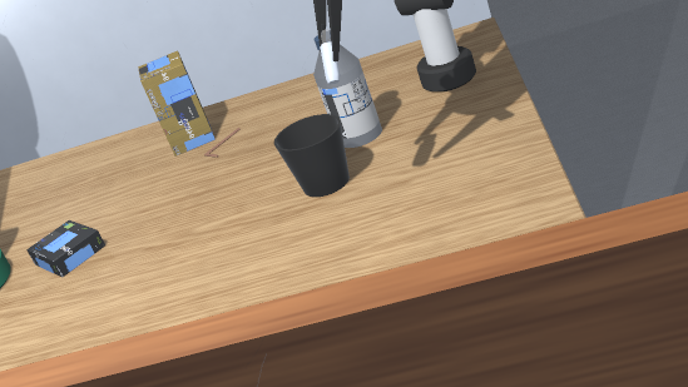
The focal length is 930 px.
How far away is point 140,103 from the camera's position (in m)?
1.771

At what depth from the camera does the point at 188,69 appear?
173.7 cm

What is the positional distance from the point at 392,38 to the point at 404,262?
833mm

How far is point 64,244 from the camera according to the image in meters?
1.183

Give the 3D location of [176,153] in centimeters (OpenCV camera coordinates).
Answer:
(-25.3, -6.0, 137.9)

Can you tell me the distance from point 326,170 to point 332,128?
65 mm

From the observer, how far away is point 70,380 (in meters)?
0.333

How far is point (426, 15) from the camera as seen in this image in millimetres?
1234

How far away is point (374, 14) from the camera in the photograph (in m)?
1.689

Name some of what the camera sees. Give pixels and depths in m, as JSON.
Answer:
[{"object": "bottle", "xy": [349, 99], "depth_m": 1.184}, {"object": "box", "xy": [65, 248], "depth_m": 1.173}, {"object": "plug", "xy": [328, 59], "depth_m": 0.975}]

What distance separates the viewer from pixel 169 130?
1.362 meters

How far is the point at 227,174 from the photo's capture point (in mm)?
1271

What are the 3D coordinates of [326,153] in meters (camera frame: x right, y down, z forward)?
(-0.021, -0.048, 1.098)
